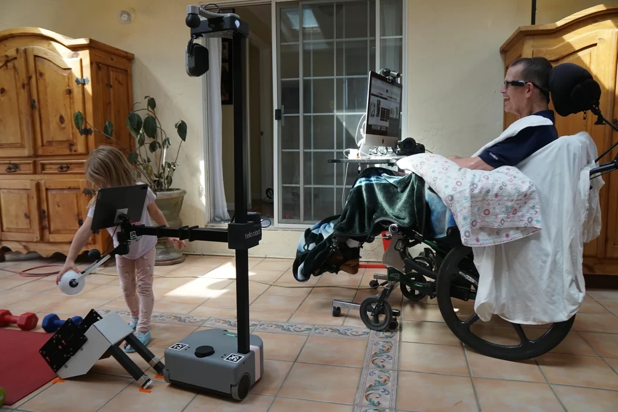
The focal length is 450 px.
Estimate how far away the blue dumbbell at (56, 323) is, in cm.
217.6
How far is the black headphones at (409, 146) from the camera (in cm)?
293.8
